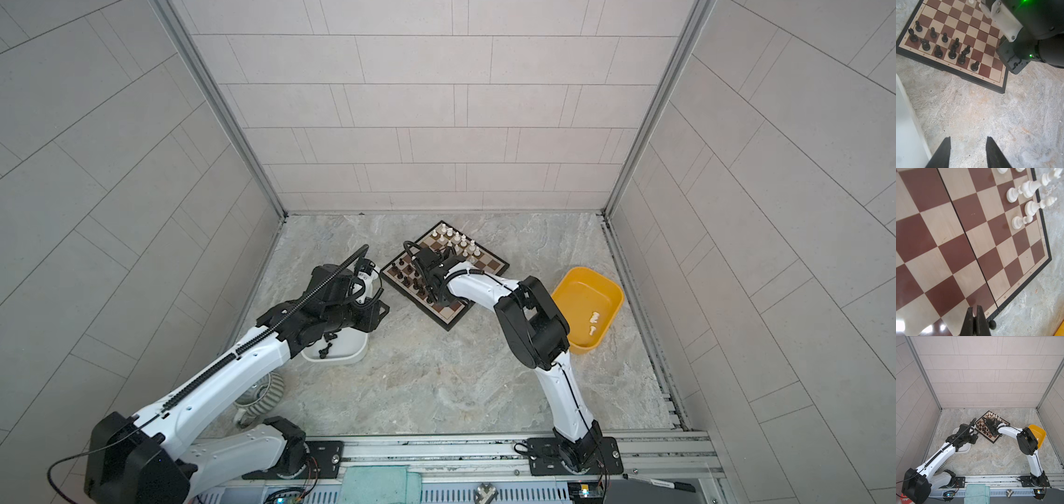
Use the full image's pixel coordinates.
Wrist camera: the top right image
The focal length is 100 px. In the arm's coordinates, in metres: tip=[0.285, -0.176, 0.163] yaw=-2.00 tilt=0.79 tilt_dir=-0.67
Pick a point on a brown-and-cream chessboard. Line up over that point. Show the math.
Brown-and-cream chessboard: pixel (947, 68)
Where the gripper would land: (951, 127)
Gap right in the image ≈ -0.016 m
Gap up in the image ≈ 0.129 m
Image right, in the arm's axes = (cos(yaw), sin(yaw)) = (cos(-2.00), sin(-2.00)) = (-0.416, -0.909)
Image up, in the arm's axes = (-sin(yaw), cos(yaw)) = (0.909, -0.416)
Move = gap right × image right + gap up × image up = -0.016 × (-0.416, -0.909) + 0.129 × (0.909, -0.416) = (0.124, -0.039) m
Goal = tip + move = (0.285, -0.176) + (0.124, -0.039) = (0.409, -0.215) m
Distance to move = √(0.124² + (-0.039)²) = 0.130 m
Already lined up (within 0.02 m)? 0.130 ≥ 0.02, so no
